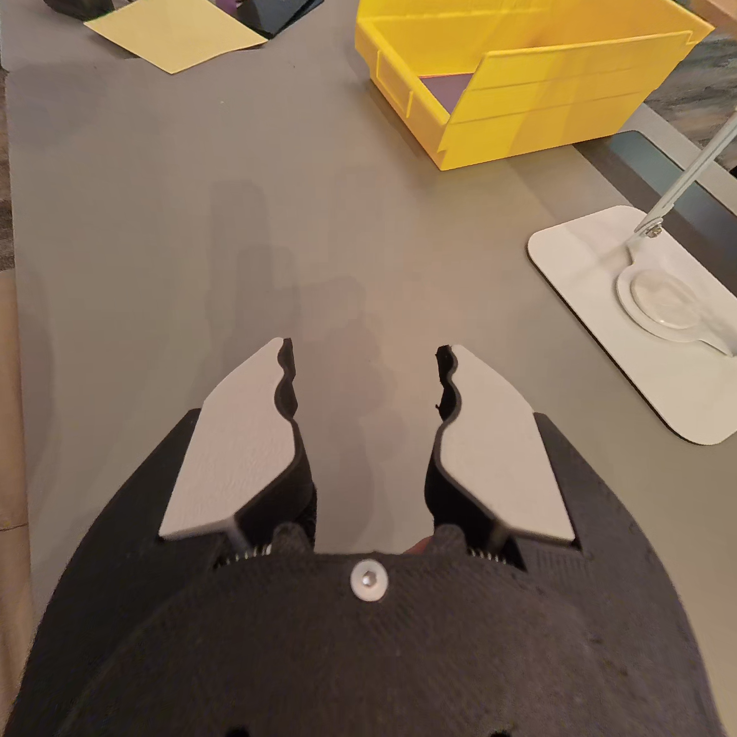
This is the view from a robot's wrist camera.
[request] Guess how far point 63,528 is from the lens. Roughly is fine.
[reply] About 17 cm
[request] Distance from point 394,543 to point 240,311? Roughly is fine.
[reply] About 20 cm
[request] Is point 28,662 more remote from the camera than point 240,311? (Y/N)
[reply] N
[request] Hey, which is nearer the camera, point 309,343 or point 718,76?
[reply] Point 309,343
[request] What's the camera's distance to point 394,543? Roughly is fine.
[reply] About 19 cm
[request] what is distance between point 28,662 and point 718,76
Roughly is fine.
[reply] About 386 cm
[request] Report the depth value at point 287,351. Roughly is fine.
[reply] About 12 cm
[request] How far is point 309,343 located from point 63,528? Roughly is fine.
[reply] About 18 cm
